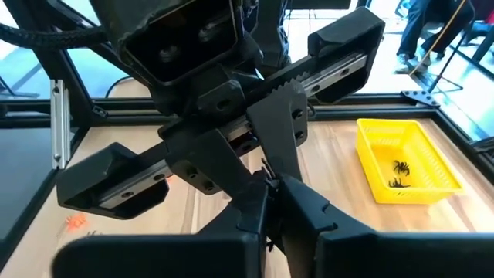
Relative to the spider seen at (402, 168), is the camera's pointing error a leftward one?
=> Yes
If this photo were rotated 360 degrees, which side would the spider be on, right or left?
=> Right
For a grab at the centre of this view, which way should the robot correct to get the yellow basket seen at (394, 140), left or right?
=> Right
